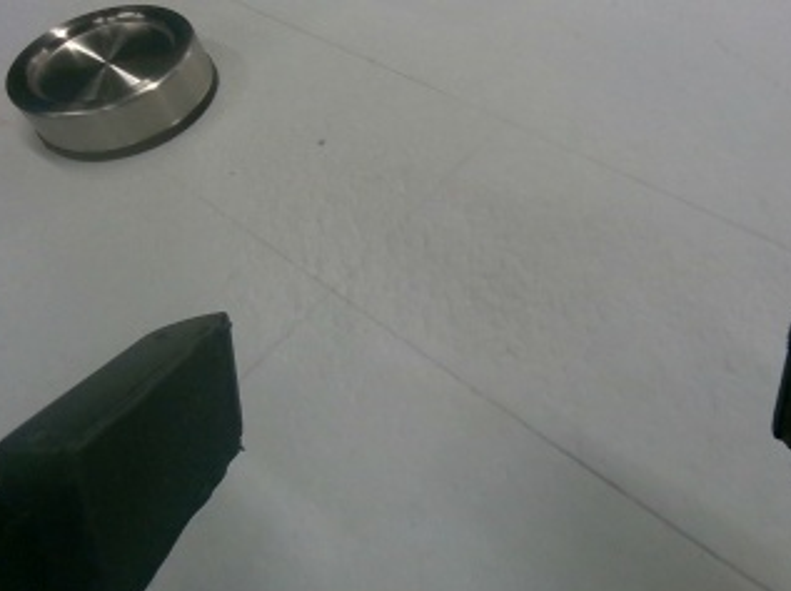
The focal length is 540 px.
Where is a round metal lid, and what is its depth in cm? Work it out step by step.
Location: (113, 78)
Endpoints: (30, 123), (198, 39)
Size in pixels = sqrt((198 - 30)^2 + (123 - 39)^2) = 188 px
True size ≈ 6.8 cm
Distance = focal length * true size / size in pixels = 540 * 6.8 / 188 = 19.5 cm
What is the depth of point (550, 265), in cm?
16.9
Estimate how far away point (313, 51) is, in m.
0.235
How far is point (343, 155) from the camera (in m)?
0.200
